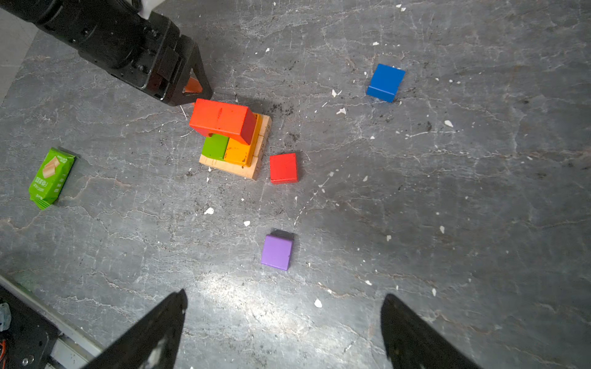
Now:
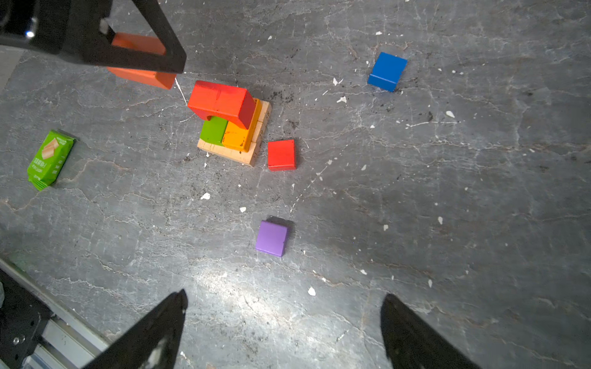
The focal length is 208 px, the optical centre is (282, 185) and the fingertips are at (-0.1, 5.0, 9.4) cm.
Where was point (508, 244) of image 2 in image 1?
[508, 252]
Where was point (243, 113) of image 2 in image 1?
[244, 130]
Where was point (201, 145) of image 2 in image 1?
[203, 161]
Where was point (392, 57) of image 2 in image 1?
[390, 69]
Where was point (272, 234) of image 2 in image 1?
[277, 248]
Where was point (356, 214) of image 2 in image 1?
[359, 225]
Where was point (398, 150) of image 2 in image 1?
[398, 161]
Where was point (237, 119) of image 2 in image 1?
[238, 136]
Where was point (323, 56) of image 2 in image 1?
[321, 68]
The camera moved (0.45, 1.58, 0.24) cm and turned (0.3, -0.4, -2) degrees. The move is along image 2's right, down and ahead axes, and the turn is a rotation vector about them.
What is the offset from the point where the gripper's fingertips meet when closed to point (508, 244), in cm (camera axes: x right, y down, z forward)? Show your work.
Match in image 1: (508, 252)
Lens distortion: small, but non-square pixels can throw off triangulation
Depth by eye ≈ 18.7 cm
Right of the camera ≈ 20.4 cm
Down from the camera ≈ 5.0 cm
From the fingertips = (right, down, depth) - fingertips = (20.4, 5.0, 18.7) - (-0.1, 5.0, 9.4) = (20.5, 0.0, 9.3) cm
Between the fingers? no
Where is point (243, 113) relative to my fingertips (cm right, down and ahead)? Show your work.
Match in image 1: (244, 130)
Lens distortion: small
Corrected for the turn = (244, 130) rotated by (-0.3, 0.4, 2) degrees = (247, 130)
Shift in y = 130 - 113 = 17 px
Pixels from centre = 130 - 185 = -55 px
Depth = (focal length · move down - pixels from centre · move ahead) / shift = (208 · 1.58 - (-55) · 0.24) / 17 = (328.64 - (-13.2)) / 17 = 341.84 / 17 = 20.1 cm
Right of the camera ≈ -3.8 cm
Down from the camera ≈ -6.6 cm
From the fingertips = (right, down, depth) - fingertips = (-3.8, -6.6, 20.1) - (-0.1, 5.0, 9.4) = (-3.7, -11.6, 10.7) cm
Between the fingers? no
